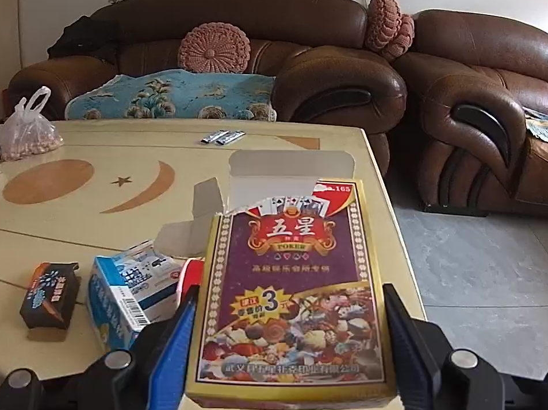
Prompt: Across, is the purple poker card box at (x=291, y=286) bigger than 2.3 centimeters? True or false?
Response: True.

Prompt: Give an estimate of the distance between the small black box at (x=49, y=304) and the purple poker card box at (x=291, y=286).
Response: Straight line: 30.6 centimeters.

